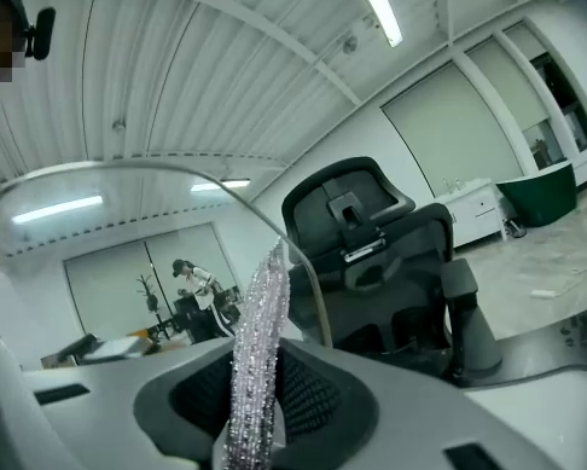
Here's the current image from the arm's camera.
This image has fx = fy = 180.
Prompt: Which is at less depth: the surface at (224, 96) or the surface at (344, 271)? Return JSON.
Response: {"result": "surface at (344, 271)"}

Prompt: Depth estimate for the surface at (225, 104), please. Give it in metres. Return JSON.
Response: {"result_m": 1.81}

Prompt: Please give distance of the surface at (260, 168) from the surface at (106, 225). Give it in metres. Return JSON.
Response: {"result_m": 3.23}

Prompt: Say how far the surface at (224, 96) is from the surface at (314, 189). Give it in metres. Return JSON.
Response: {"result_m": 2.06}

